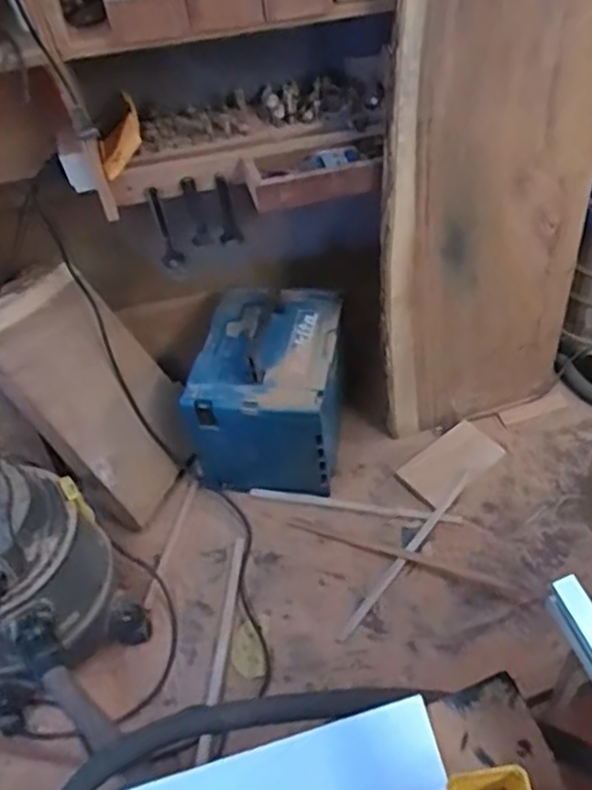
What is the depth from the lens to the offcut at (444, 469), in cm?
165.9
